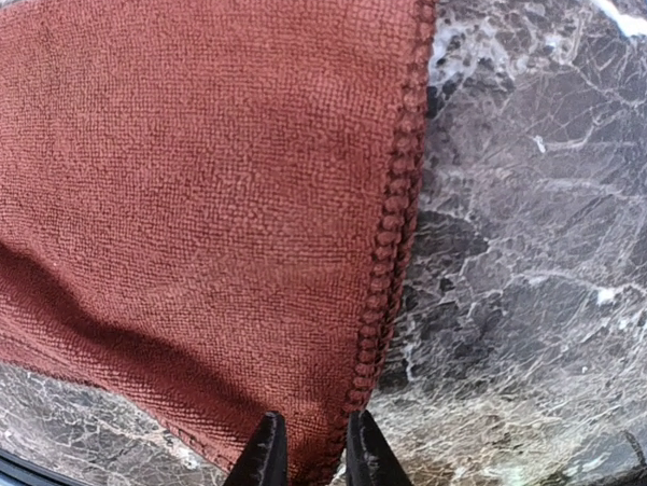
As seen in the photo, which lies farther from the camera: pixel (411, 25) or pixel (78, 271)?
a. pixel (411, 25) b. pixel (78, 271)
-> b
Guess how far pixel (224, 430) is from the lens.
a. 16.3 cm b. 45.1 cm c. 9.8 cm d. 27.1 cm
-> c
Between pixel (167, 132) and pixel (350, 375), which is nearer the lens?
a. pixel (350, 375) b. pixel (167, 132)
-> b
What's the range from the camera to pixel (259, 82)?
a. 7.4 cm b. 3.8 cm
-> a
